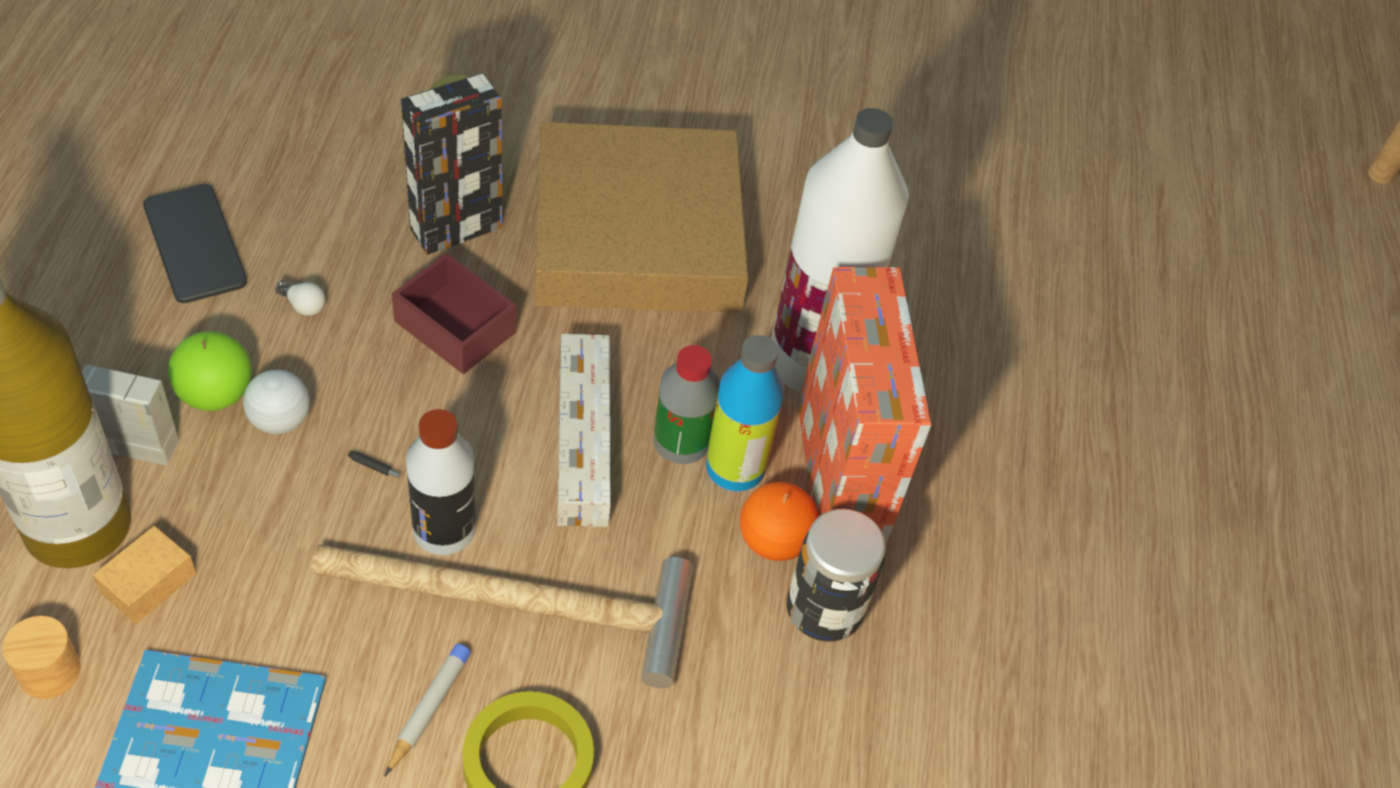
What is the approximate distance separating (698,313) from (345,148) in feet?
1.355

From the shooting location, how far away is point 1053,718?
1.291 metres

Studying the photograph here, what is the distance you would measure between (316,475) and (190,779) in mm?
292

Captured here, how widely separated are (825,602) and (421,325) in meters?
0.465

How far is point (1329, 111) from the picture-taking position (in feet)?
5.880

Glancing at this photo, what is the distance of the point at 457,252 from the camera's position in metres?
1.532

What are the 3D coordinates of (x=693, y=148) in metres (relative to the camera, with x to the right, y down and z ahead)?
(-0.007, -0.250, 1.578)

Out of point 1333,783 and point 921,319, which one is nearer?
point 1333,783

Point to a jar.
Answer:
[835, 575]

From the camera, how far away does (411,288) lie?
57.25 inches

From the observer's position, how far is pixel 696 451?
1.396m

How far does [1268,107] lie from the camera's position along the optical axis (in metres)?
1.786

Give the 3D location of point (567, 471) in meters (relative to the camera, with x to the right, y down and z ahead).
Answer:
(-0.115, 0.067, 1.343)

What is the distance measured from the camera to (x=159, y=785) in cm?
117.2

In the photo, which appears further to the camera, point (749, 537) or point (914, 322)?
point (914, 322)

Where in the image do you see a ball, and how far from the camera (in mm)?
[276, 401], 1342 mm

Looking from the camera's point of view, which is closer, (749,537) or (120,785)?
(120,785)

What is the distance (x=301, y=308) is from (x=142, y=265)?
0.560 ft

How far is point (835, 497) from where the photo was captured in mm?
1291
